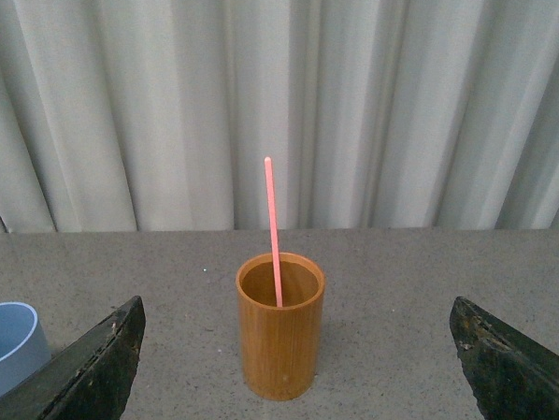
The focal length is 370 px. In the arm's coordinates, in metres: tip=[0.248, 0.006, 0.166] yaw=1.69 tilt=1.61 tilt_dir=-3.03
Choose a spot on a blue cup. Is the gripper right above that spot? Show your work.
Blue cup: pixel (13, 355)
Where the gripper would land: below the image
Gap right in the image ≈ -0.213 m
Gap up in the image ≈ 0.136 m
Image right, in the arm's axes = (cos(yaw), sin(yaw)) = (cos(1.69), sin(1.69)) = (-0.119, 0.993)
Image up, in the arm's axes = (-sin(yaw), cos(yaw)) = (-0.993, -0.119)
Move = gap right · image right + gap up · image up = -0.213 · (-0.119, 0.993) + 0.136 · (-0.993, -0.119) = (-0.110, -0.228) m
Target = tip + move = (0.248, 0.006) + (-0.110, -0.228) = (0.138, -0.222) m
Length of the move = √((-0.110)² + (-0.228)²) = 0.253 m
Lined up (within 0.02 m)? 0.253 ≥ 0.02, so no
